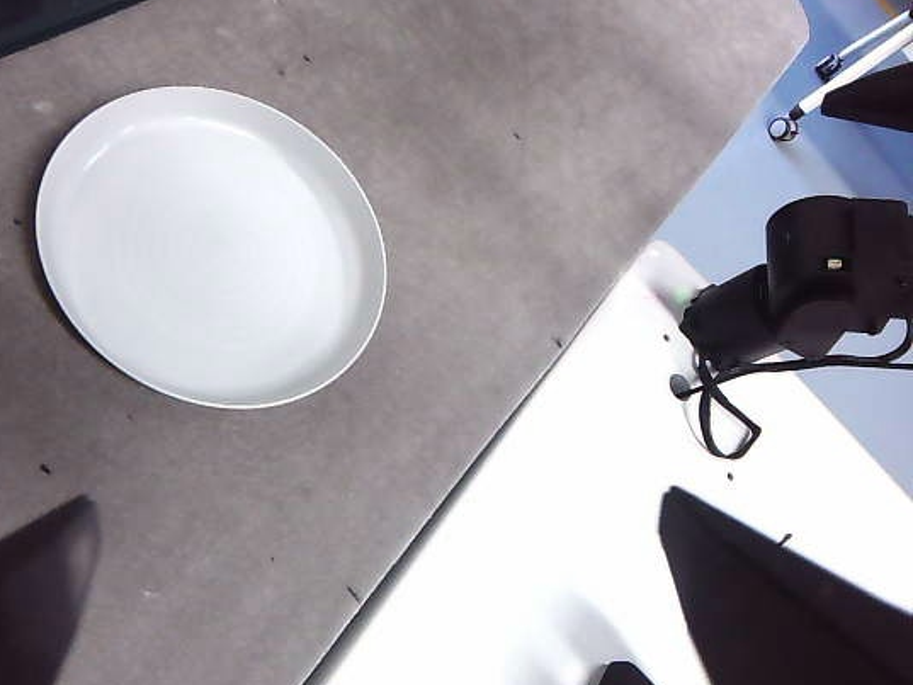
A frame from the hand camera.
With the gripper opened to 35 centimetres, will the plate fit between the fingers? -> yep
For this image, determine the depth of the plate. Answer in centimetres. -> 42.0 centimetres
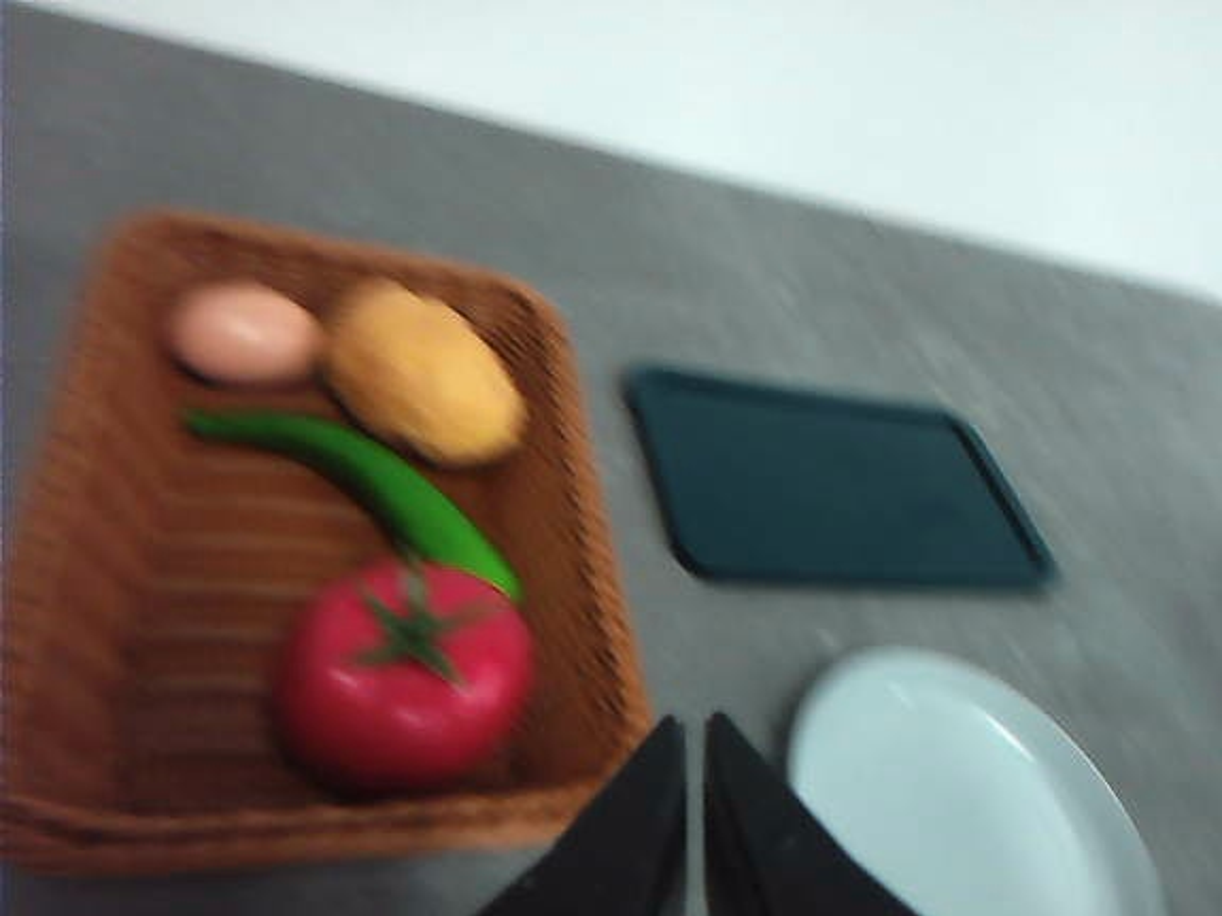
With the gripper opened to 10 centimetres, will the tomato fit between the fingers? -> yep
For this image, determine the depth of the tomato. Answer in centimetres. -> 30.0 centimetres
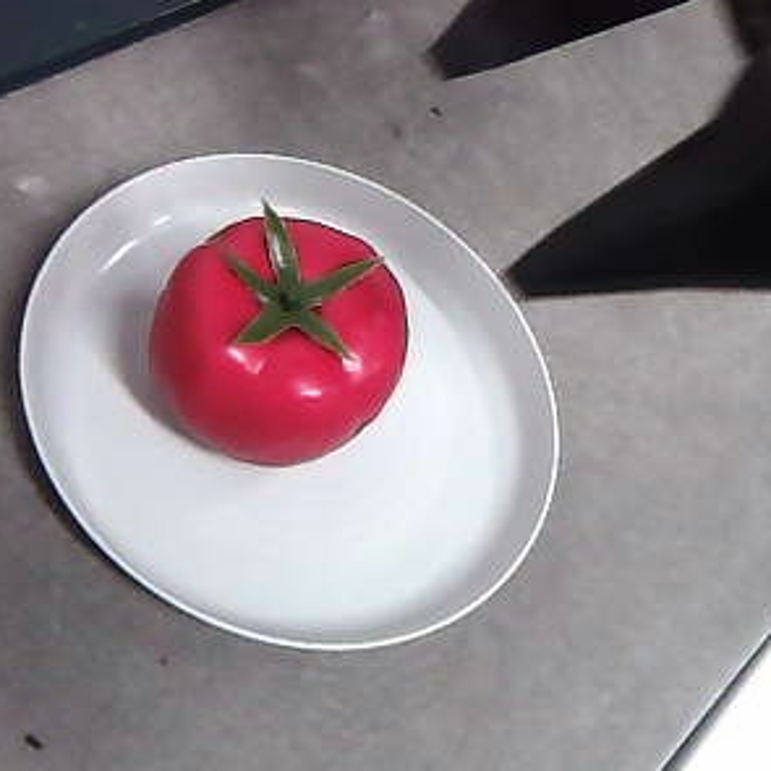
For this image, determine the depth of the tomato. Answer in centimetres. -> 36.6 centimetres
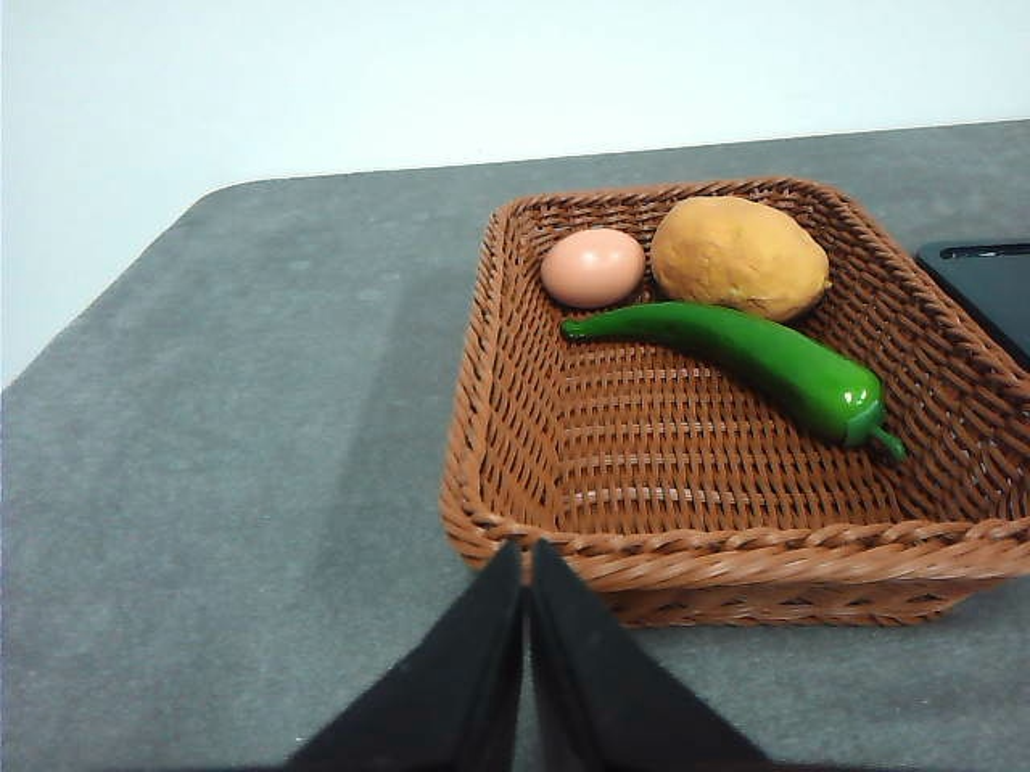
For this image, determine the depth of the pale pink egg-shaped fruit. Answer in centimetres. -> 39.2 centimetres
